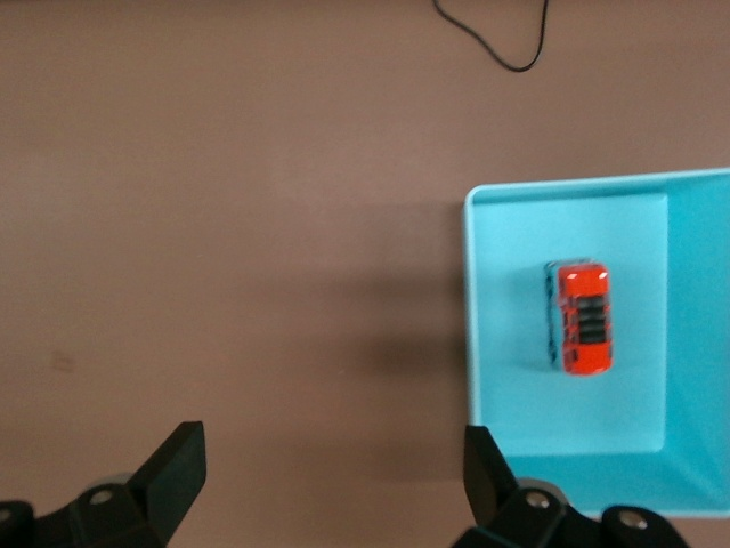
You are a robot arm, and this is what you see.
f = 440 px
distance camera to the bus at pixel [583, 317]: 17.4 inches
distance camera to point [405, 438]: 20.7 inches
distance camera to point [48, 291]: 20.9 inches
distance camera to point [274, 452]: 21.2 inches
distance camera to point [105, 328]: 21.0 inches
